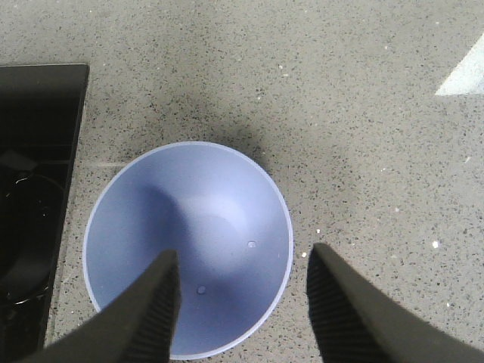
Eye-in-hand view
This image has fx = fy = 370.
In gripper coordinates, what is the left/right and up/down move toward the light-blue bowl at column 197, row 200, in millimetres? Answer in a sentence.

You'd move 39 mm to the left and 62 mm down.

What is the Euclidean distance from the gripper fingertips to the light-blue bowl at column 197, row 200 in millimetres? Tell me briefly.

approx 205 mm

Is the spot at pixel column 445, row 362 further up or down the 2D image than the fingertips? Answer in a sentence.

In the 2D image, the spot at pixel column 445, row 362 appears further down.

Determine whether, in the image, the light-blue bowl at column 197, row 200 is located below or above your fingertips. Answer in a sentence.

In the image, the light-blue bowl at column 197, row 200 is above the fingertips.

